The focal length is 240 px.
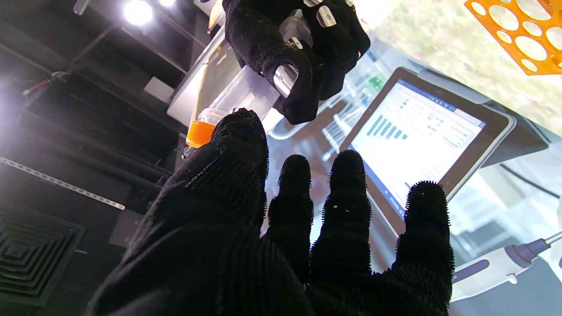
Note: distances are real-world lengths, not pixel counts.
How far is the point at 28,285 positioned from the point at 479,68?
2260 mm

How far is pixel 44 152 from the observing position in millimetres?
2009

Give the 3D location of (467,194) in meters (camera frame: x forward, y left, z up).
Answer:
(0.546, -0.434, -0.086)

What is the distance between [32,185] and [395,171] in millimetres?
2485

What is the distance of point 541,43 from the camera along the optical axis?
197mm

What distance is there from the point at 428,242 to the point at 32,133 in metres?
2.93

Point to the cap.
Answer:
(199, 132)

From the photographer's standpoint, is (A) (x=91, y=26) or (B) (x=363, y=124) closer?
(B) (x=363, y=124)

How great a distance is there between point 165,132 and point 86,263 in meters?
1.65

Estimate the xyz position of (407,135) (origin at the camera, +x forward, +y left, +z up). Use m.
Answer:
(0.718, -0.386, 0.066)

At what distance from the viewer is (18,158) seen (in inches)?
72.75

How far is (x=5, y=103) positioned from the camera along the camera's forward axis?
2.03m

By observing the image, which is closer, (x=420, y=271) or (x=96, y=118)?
(x=420, y=271)

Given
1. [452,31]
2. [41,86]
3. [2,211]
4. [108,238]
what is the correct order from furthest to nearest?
[41,86] → [108,238] → [2,211] → [452,31]

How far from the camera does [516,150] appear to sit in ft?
1.72

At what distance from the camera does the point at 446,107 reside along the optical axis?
683 mm

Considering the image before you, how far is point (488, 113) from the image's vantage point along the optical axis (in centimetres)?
60.2

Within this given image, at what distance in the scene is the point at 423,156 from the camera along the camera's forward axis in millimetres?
655
